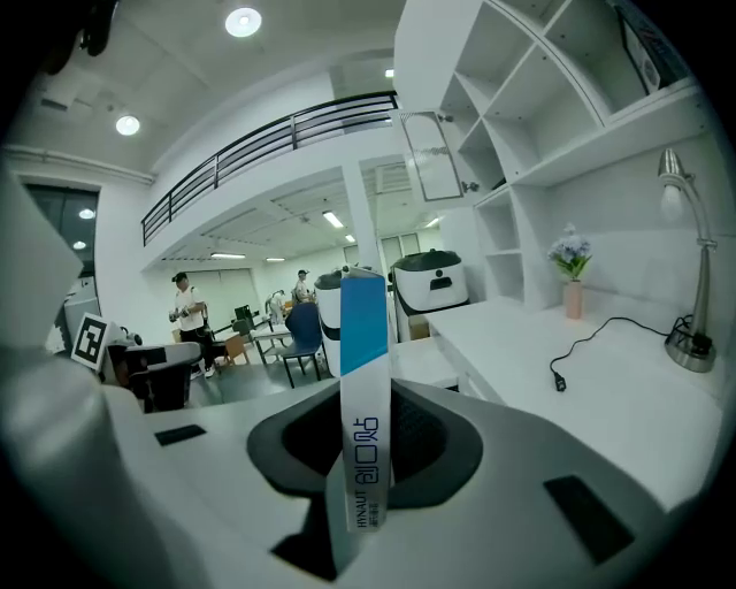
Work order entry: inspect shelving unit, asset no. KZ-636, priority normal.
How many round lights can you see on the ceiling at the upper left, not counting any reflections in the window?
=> There are two round lights on the ceiling there.
Find the distance between the surface at x=307, y=365 and the camera.
=> Relative to the camera, the surface at x=307, y=365 sits at a depth of 6.9ft.
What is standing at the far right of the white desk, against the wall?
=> It is a metal desk lamp with a bendable neck.
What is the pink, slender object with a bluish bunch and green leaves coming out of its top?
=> A vase of flowers.
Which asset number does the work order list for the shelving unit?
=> The work order lists asset number KZ-636.
